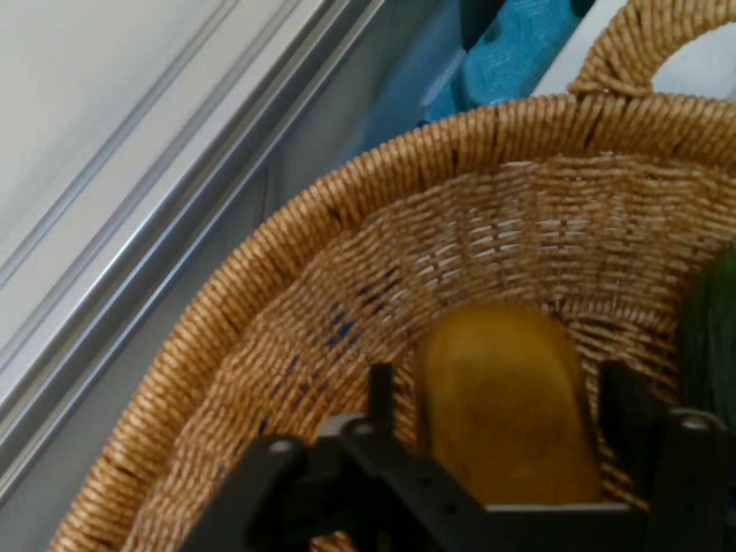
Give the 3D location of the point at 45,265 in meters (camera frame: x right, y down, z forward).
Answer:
(-0.159, -0.005, 0.345)

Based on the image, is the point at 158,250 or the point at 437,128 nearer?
the point at 437,128

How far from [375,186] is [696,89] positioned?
0.598ft

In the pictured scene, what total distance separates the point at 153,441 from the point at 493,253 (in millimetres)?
128

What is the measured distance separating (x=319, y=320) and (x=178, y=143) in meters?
0.169

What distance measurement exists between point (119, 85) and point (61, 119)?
0.115ft

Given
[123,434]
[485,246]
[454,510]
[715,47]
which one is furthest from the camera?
[715,47]

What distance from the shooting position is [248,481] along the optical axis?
118 mm

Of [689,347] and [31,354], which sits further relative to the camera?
[31,354]

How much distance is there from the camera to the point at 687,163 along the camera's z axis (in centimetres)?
22.2

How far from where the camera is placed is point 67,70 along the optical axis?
385 mm

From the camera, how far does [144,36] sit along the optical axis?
1.264ft

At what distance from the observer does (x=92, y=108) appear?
1.226 ft

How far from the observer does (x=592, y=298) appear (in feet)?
0.828

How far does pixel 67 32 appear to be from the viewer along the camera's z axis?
0.394 m

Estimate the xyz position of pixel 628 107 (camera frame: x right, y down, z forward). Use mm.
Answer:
(78, -50, 211)

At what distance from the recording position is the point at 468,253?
24.5cm

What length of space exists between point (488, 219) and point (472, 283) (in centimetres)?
2.5

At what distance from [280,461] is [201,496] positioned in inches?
4.34

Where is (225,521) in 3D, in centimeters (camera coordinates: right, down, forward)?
(-2.2, 3.8, 10.7)

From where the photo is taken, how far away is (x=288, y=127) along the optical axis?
40.5cm

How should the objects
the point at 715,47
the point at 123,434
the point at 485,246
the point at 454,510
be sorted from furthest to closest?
the point at 715,47
the point at 485,246
the point at 123,434
the point at 454,510
